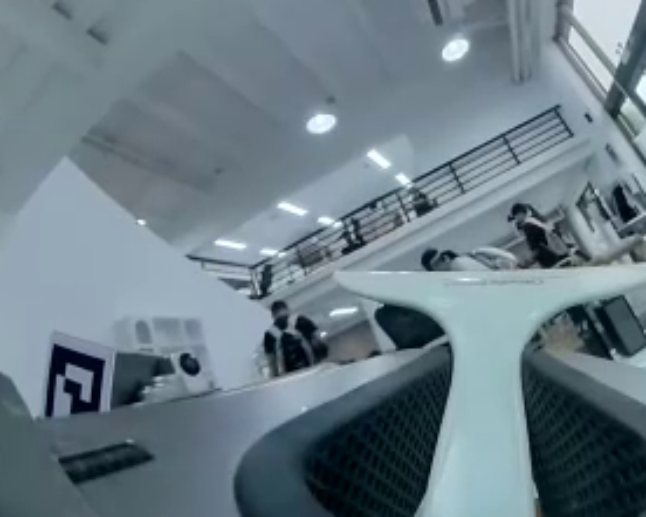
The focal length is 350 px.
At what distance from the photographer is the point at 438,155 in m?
7.004

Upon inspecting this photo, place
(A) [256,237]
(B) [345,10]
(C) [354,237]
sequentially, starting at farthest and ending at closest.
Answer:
(A) [256,237]
(C) [354,237]
(B) [345,10]

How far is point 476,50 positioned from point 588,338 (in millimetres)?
6818

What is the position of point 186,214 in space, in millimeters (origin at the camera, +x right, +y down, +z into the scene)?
(-3251, -931, 8952)

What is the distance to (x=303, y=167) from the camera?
802.0 cm

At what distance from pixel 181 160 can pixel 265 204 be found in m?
2.009

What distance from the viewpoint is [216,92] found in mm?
6207

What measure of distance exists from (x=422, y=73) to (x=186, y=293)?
549.0 cm

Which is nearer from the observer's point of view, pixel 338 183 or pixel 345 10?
pixel 345 10

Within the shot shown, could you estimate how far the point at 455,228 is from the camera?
637.9cm

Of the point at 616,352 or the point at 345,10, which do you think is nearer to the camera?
the point at 616,352

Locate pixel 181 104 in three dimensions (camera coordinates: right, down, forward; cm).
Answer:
(-267.3, -253.3, 631.2)

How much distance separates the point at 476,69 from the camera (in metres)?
5.969

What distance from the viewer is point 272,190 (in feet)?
27.403

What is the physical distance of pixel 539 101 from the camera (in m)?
5.977

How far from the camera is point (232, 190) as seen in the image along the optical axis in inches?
338.52

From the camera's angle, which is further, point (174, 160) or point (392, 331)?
point (174, 160)

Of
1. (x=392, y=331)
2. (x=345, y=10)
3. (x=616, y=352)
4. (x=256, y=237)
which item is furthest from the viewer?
(x=256, y=237)

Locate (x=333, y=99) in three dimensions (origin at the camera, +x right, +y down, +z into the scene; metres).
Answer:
(0.045, -3.041, 6.682)

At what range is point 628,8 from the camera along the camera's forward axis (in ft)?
7.361

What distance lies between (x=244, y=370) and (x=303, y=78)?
4.749m

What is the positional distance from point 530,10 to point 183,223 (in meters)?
8.630

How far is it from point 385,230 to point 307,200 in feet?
6.503
